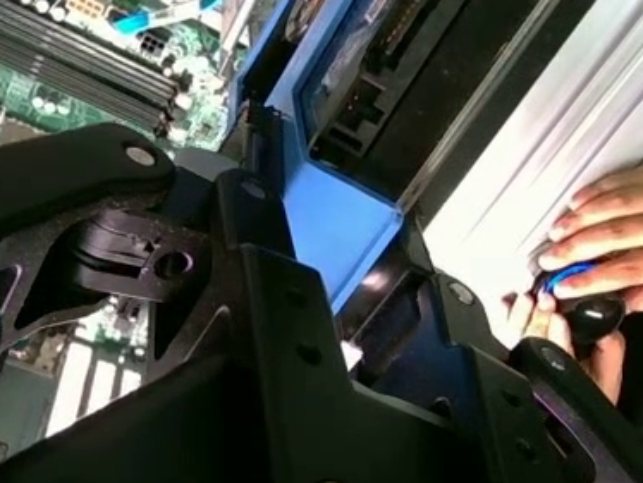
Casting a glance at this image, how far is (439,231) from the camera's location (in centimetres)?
49.3

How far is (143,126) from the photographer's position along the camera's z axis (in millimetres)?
399

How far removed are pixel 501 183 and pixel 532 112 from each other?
0.173 ft

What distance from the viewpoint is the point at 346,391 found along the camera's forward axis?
0.082 metres

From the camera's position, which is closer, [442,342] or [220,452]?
[220,452]

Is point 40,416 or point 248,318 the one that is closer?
point 248,318

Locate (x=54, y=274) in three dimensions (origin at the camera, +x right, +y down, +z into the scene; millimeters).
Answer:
(-41, 5, 101)

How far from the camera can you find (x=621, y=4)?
1.372 ft

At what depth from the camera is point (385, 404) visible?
9.0cm

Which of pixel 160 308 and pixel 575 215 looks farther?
pixel 575 215

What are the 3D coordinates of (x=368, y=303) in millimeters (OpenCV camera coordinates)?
(9, 13, 140)

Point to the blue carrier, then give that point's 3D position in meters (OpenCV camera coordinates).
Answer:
[330,186], at (0.002, -0.011, 0.133)

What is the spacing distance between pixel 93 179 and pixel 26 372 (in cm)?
39.4

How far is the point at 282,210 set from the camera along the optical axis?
11.4 cm

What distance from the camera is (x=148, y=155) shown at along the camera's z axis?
10.8 cm

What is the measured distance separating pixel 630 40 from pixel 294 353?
42.3 centimetres

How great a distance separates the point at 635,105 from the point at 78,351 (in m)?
0.418

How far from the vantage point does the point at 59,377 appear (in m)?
0.453
